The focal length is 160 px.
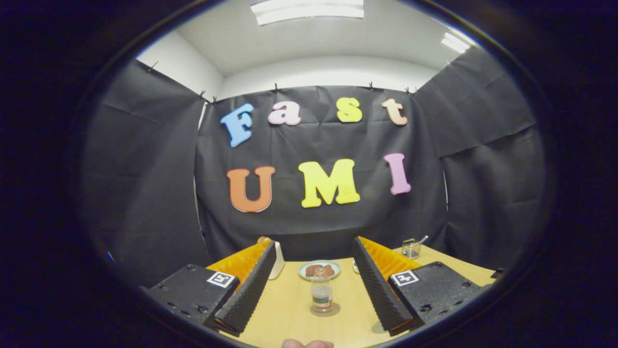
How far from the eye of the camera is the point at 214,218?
84.0 cm

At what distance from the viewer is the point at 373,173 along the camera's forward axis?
93.2cm

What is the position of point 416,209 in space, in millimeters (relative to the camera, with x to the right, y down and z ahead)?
(700, 230, 899)

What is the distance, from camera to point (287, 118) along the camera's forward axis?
1002 mm

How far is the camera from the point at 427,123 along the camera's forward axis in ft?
3.335

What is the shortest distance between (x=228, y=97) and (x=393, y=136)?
142.5cm

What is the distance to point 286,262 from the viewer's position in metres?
0.742

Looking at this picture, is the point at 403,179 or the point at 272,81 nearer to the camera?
the point at 403,179

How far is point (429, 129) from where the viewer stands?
100.4 centimetres

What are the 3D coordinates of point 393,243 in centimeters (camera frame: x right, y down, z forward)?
(51.7, 46.9, 85.3)

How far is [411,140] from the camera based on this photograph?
3.210 feet

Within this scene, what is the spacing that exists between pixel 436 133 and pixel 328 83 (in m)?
1.043

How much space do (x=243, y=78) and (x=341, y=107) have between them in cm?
172.3

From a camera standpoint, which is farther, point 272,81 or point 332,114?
point 272,81

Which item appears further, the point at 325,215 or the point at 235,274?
the point at 325,215

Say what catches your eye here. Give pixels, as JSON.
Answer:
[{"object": "coaster", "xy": [329, 311]}]

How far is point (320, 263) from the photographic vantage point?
0.698 m

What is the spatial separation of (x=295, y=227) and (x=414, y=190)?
81.7cm
